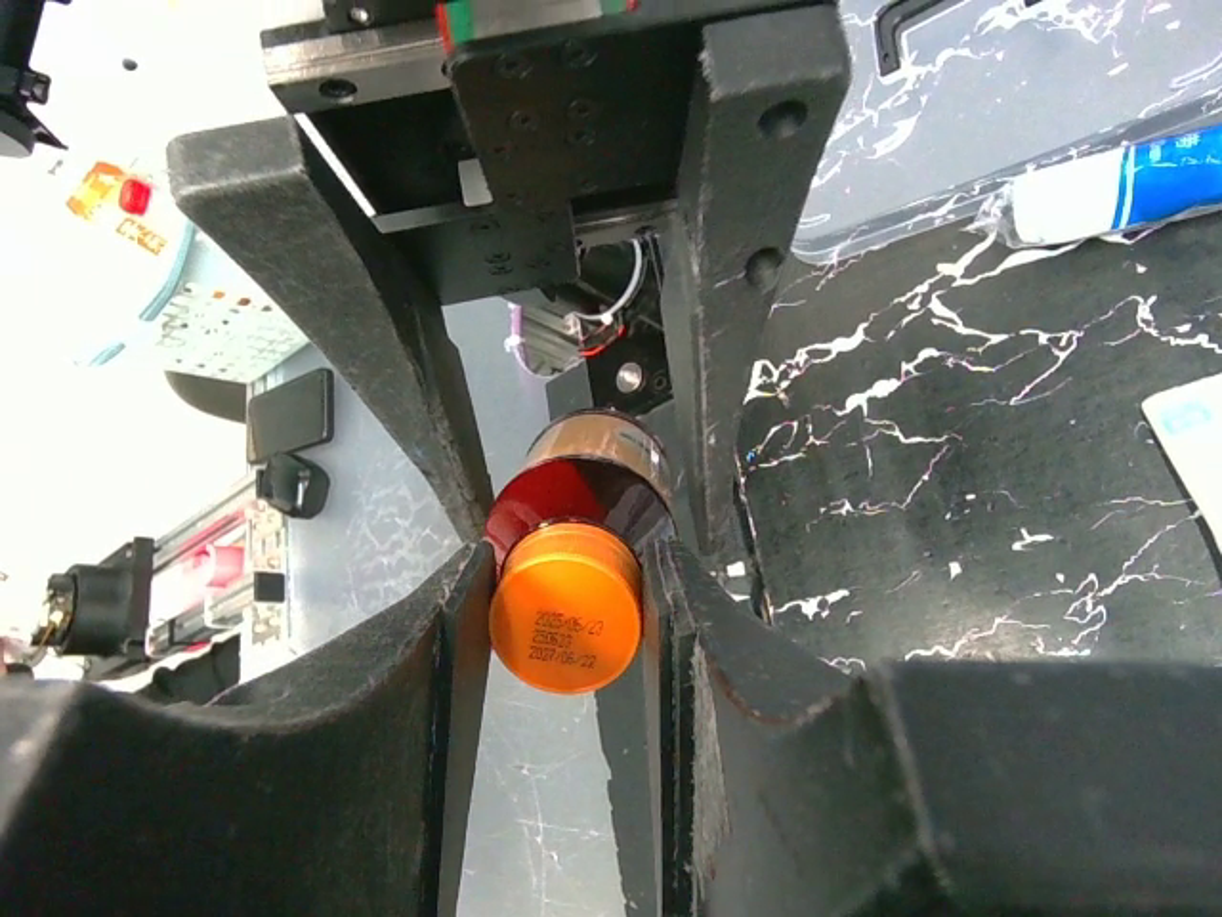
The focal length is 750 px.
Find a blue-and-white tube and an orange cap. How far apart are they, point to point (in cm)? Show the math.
Blue-and-white tube: at (1159, 180), depth ≈ 29.3 cm
Orange cap: at (566, 602), depth ≈ 13.5 cm
Difference across the image ≈ 26.3 cm
Depth difference = 29.3 - 13.5 = 15.8 cm
Straight-line distance = √(difference across the image² + depth difference²) = √(26.3² + 15.8²) = 30.7 cm
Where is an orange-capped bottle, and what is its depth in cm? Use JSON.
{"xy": [579, 514], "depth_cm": 15.5}
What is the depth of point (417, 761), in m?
0.081
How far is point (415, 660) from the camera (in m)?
0.084
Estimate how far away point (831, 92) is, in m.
0.112
